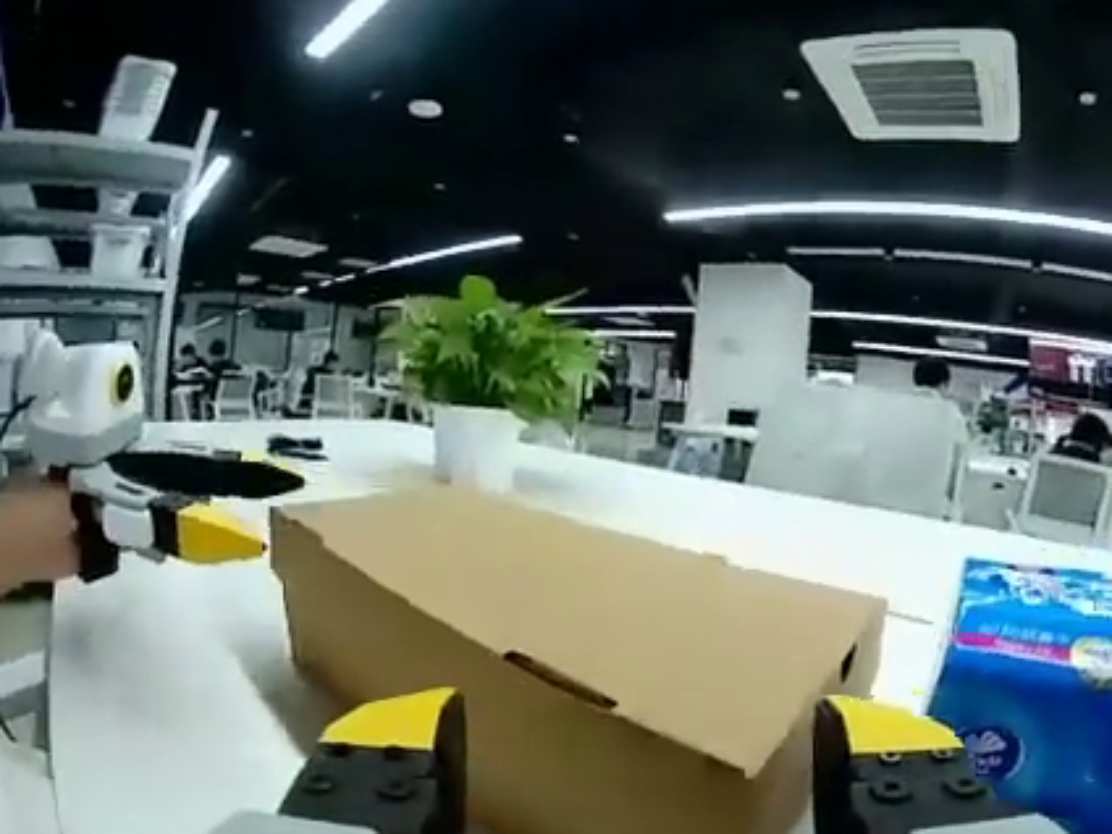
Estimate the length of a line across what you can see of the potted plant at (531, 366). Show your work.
Physical span ≈ 28.4 cm
Edge pixels: (428, 403), (594, 345)
Span in pixels = √((594 - 428)² + (403 - 345)²) = 176 px
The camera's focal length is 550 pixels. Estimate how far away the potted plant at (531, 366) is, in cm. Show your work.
Depth = focal length · physical span / span in pixels = 550 · 28.4 / 176 = 88.8 cm
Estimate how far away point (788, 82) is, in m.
2.25
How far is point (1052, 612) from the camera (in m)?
0.12
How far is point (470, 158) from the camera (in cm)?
351.5
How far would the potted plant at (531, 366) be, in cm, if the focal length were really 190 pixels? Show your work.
Depth = focal length · physical span / span in pixels = 190 · 28.4 / 176 = 30.7 cm
